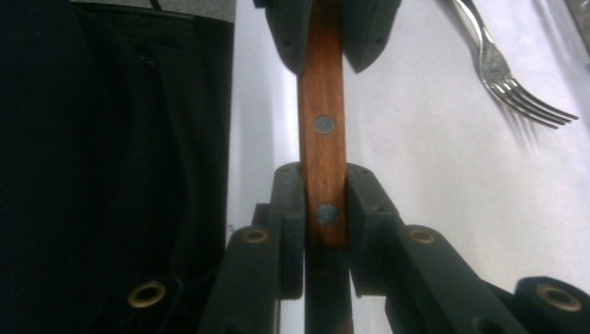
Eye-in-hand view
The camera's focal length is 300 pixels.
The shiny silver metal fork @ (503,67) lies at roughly 0.187 m from the camera.
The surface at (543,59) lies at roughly 0.198 m from the camera.
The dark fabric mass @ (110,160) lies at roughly 0.145 m from the camera.
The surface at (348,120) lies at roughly 0.157 m from the camera.
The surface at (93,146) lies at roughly 0.141 m from the camera.
